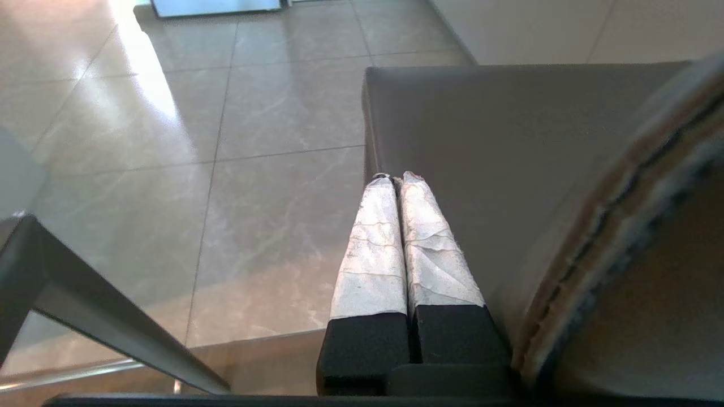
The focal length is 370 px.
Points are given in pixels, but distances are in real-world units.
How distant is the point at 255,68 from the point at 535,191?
4.518 feet

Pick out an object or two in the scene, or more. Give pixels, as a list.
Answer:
- seat (509,141)

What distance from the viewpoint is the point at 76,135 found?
1.189 m

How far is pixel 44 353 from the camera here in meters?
0.753

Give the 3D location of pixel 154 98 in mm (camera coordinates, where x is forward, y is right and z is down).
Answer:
(1326, -752, -400)

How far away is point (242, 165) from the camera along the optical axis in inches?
43.52

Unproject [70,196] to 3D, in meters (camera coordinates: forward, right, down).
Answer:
(1.022, -0.814, -0.034)

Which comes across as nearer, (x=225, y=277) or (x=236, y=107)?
(x=225, y=277)

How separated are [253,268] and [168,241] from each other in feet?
0.798

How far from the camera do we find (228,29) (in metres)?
1.653

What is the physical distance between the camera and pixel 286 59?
4.884 ft

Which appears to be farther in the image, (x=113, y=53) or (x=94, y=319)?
(x=113, y=53)

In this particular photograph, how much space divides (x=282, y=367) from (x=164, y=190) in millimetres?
622

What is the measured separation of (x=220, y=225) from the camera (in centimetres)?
96.2

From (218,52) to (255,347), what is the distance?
1.271m

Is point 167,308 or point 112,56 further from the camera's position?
point 112,56

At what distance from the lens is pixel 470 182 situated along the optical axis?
312mm

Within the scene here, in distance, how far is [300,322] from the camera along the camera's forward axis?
79.4 cm
